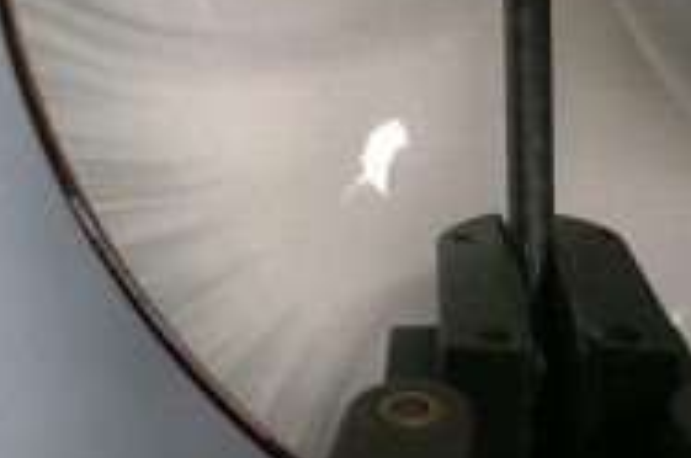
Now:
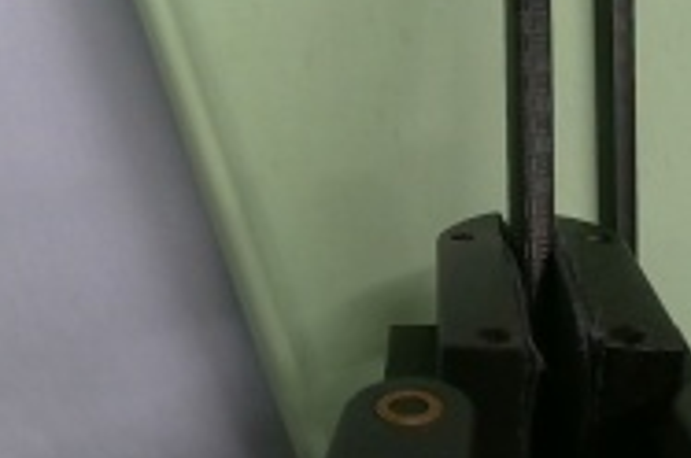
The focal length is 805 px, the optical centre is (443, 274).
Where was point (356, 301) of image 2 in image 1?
moved
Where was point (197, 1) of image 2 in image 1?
out of view
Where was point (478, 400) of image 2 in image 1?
on the gripper
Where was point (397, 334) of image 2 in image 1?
on the gripper
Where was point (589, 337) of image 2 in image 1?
on the gripper
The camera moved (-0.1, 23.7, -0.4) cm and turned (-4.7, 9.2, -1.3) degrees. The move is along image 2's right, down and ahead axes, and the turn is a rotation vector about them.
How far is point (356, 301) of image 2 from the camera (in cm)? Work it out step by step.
Same point in image 1: it moved, so can't triangulate
Depth by eye: about 11.0 cm
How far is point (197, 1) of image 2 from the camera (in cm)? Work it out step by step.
Same point in image 1: out of view, so can't triangulate
Depth by eye: about 10.2 cm
